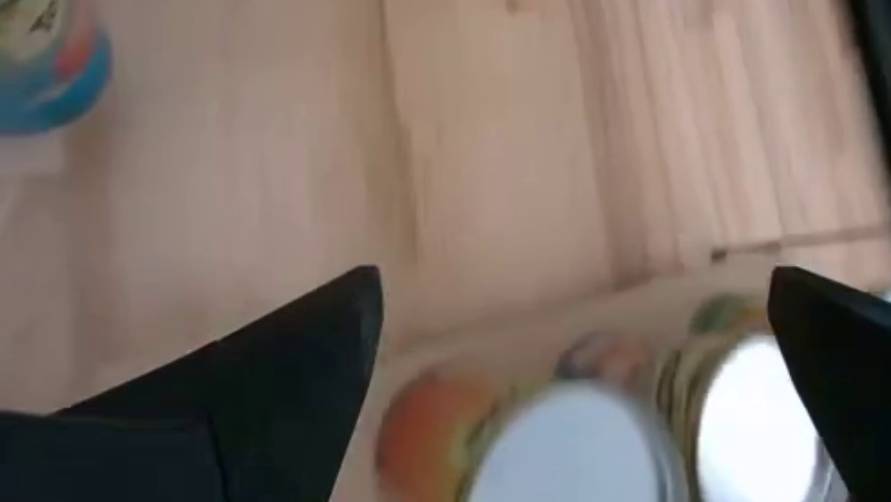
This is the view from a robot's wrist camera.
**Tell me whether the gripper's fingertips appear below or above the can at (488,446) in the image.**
The gripper's fingertips appear above the can at (488,446) in the image.

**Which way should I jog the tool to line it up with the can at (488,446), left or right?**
My answer: left.

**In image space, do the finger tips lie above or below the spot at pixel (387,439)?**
In the photo, the finger tips are above the spot at pixel (387,439).

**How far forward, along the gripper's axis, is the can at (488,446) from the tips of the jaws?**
I'd say 2.9 cm.

